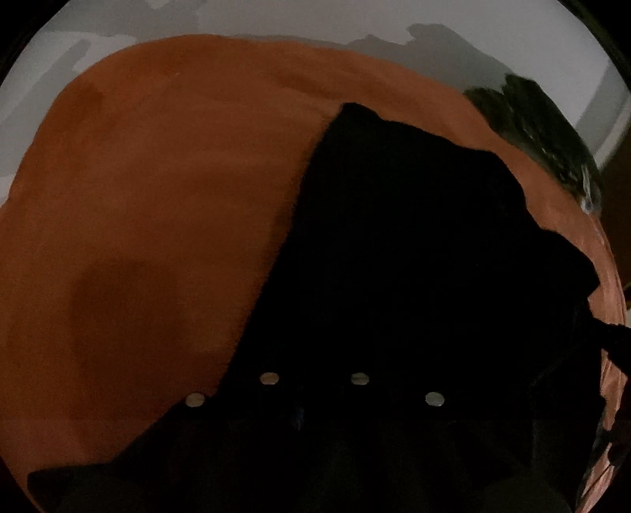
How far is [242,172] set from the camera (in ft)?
0.547

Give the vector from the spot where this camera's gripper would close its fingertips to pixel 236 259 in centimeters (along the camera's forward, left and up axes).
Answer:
(0.3, 4.4, 3.9)

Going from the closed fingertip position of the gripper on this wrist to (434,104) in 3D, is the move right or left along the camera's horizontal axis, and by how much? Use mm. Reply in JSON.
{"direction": "right", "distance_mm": 197}

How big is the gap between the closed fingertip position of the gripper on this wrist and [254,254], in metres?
0.054

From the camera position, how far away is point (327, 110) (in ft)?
0.747

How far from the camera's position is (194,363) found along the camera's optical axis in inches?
4.12

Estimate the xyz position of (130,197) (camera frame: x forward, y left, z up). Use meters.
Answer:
(0.146, 0.145, 0.055)

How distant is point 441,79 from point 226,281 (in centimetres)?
83.9

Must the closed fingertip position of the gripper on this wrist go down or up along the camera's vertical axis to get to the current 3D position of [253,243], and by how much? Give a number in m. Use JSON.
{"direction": "up", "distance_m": 0.048}

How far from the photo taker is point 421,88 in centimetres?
32.5

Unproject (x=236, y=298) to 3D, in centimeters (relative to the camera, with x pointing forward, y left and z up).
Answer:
(12.4, 4.1, -1.7)

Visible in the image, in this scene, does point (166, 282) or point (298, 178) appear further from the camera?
point (298, 178)

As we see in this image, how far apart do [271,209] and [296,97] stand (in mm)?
183

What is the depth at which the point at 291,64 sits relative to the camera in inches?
11.44

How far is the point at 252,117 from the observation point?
20.7cm

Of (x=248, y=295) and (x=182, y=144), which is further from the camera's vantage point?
(x=182, y=144)

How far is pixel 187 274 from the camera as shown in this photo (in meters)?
0.125

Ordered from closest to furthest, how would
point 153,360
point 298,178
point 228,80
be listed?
1. point 153,360
2. point 298,178
3. point 228,80

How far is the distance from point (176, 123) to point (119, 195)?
10.7 cm

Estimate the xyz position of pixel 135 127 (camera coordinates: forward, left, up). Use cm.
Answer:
(19.2, 21.2, 16.4)

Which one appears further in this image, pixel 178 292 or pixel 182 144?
pixel 182 144

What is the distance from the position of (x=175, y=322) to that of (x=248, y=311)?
0.137 ft

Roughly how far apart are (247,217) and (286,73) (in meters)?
0.282

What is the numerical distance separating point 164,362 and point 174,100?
310 millimetres

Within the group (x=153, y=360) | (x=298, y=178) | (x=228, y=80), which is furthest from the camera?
(x=228, y=80)

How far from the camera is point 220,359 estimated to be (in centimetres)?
10.8

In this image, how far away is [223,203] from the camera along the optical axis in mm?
151
